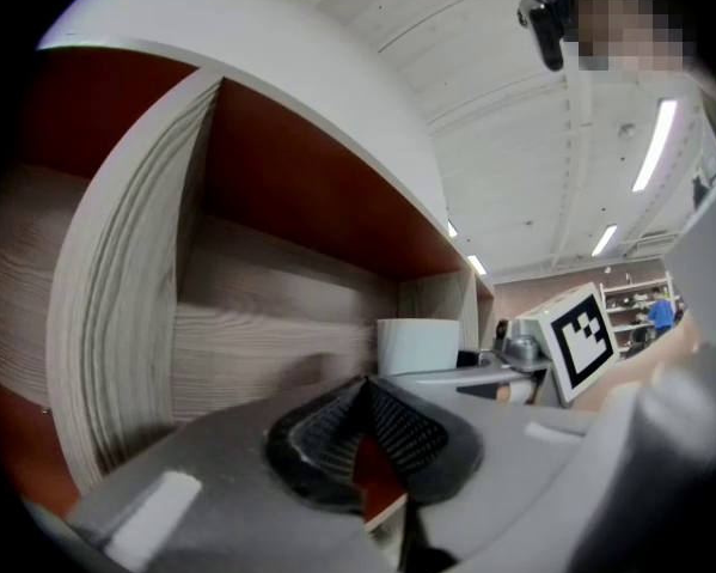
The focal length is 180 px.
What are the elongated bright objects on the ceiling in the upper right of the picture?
Ceiling light fixtures

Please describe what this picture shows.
A gripper with dark, textured fingertips is positioned before a shelf unit with wood-grain panels and reddish-brown surfaces, on which a pale, cylindrical object stands, while a bright room with ceiling lights extends to the right.

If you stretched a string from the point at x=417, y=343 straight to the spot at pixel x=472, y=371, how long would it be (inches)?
1.8 inches

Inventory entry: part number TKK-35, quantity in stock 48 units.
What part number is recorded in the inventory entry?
The part number recorded is TKK-35.

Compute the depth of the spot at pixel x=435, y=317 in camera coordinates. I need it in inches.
10.1 inches

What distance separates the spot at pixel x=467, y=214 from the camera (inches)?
93.3 inches

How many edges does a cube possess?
A cube possesses twelve edges.

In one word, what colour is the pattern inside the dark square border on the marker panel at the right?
White

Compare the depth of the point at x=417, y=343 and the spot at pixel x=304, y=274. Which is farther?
the spot at pixel x=304, y=274

